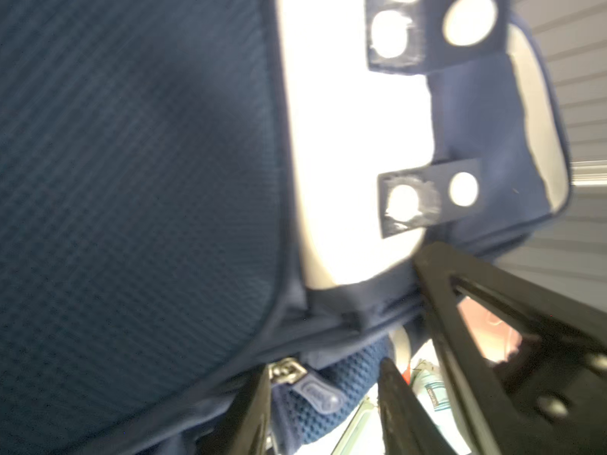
the surface at column 305, row 60 vs the surface at column 550, row 300, which is further away the surface at column 550, row 300
How much distance separates the camera from the surface at column 308, row 377 (centimeters)? Round it. 10 cm
When you look at this picture and think about how far things are from the camera, which would you say is nearer, the surface at column 521, row 193 or the surface at column 221, row 407? the surface at column 221, row 407
what depth is the surface at column 606, row 348 at
Answer in centimeters. Round it. 8 cm
how far away is the surface at column 344, row 74 from the camera in this shot
Answer in centimeters. Round it. 8 cm
